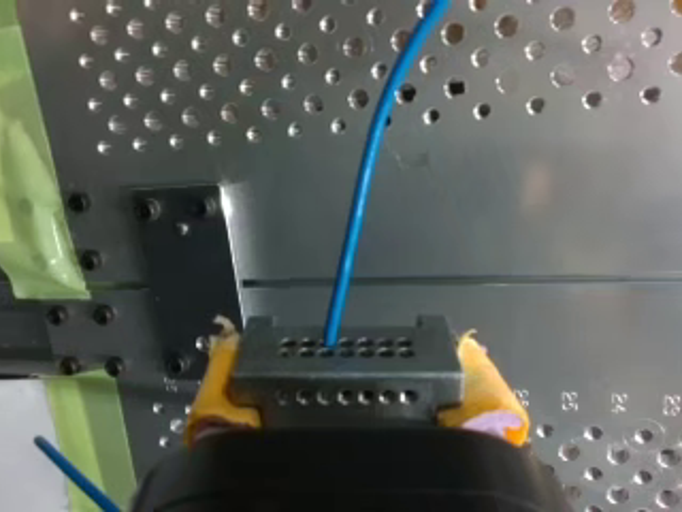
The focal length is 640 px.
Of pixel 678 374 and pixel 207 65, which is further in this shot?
pixel 207 65

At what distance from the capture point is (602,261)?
10.20 inches

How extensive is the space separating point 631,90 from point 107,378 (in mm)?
291

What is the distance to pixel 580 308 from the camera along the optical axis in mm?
266

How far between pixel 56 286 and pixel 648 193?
11.35 inches

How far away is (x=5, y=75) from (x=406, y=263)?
8.56 inches

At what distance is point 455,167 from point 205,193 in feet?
0.375

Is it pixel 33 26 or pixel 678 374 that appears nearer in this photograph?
pixel 678 374

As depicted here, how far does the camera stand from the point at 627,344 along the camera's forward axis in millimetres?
265

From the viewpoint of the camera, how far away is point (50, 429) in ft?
1.236

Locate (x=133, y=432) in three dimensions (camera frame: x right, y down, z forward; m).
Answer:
(-0.117, 0.099, 0.358)

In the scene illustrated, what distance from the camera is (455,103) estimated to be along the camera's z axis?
25.9cm

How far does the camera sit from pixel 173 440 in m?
0.350

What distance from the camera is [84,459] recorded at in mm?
375

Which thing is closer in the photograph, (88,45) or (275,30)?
(275,30)

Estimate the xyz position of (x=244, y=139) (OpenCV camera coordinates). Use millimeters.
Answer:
(-44, -52, 290)

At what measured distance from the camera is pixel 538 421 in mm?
285

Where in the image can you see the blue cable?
(367, 167)

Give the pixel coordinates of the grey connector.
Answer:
(339, 357)
